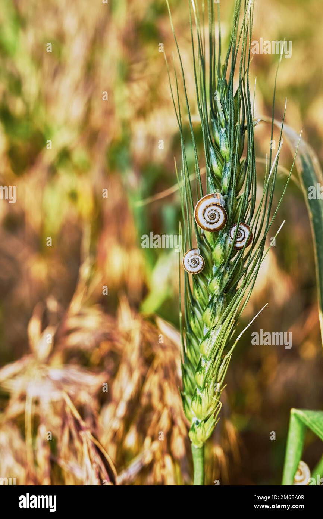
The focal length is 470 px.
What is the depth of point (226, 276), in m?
0.139
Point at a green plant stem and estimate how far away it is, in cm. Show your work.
Position in the image: (198, 464)
Opposite edges: (197, 447), (199, 484)
Apparent size = sqrt((199 - 197)**2 + (484 - 447)**2) = 37 px
True size ~ 1.2 cm
Depth = focal length * true size / apparent size = 470 * 1.2 / 37 = 15.2 cm
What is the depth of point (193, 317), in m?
0.147
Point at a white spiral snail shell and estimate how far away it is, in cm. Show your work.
Position in the image: (210, 213)
Opposite edges: (211, 194), (211, 232)
Apparent size = 232 - 194 = 38 px
True size ~ 1.1 cm
Depth = focal length * true size / apparent size = 470 * 1.1 / 38 = 13.6 cm
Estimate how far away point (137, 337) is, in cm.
21.3
